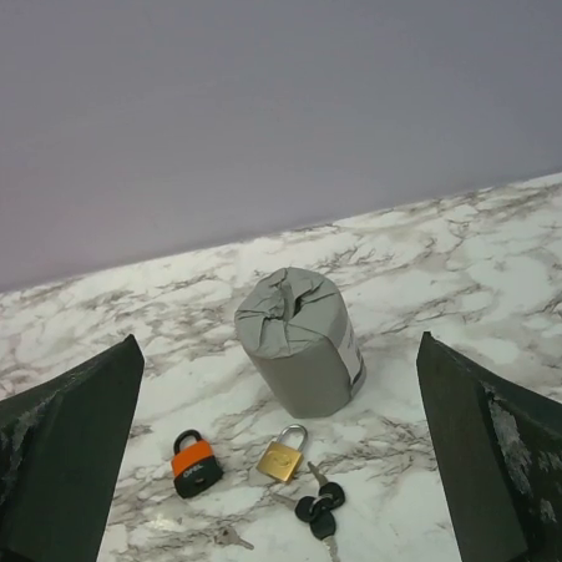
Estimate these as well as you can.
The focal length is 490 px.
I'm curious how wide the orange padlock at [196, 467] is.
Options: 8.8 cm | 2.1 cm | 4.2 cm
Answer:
4.2 cm
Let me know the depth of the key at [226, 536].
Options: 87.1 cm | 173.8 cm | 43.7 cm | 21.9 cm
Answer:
43.7 cm
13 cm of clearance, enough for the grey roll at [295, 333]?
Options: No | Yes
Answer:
Yes
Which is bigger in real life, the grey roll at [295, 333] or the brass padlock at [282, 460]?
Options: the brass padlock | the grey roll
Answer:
the grey roll
